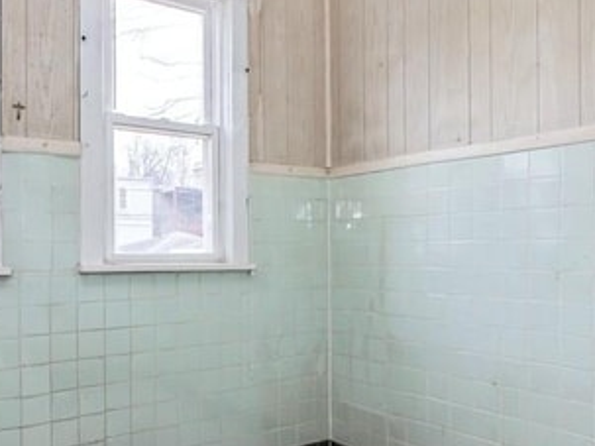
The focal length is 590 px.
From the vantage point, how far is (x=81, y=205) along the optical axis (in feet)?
7.35

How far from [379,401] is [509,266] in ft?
2.93

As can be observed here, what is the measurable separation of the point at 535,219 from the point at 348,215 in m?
0.93

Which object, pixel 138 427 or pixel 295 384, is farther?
pixel 295 384

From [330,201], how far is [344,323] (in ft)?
2.04

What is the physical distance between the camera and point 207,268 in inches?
102

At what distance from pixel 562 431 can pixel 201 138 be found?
184cm

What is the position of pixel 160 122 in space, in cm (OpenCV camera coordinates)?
(-60, -43, 253)

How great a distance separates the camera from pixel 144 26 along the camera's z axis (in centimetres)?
257

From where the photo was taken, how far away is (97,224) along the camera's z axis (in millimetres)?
2274

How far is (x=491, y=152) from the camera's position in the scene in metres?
2.42

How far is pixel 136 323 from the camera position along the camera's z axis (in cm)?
237

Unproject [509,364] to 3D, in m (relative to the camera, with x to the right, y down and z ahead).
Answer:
(0.79, 0.54, 2.33)

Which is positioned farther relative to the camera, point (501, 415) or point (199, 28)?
point (199, 28)

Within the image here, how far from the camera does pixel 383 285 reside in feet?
9.21

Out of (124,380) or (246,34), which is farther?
(246,34)

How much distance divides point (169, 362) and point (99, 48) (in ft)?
4.31

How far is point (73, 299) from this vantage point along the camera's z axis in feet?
7.22

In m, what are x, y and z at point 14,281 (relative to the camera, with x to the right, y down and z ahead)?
(-1.04, 0.22, 2.05)

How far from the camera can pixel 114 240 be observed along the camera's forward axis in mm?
2369

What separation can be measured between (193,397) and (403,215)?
4.05 ft
